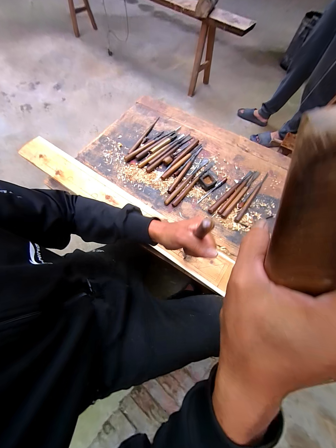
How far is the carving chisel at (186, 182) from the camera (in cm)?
57.4
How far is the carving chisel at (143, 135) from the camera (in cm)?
65.6
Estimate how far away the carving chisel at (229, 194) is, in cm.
55.9
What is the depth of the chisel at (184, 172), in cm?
59.1
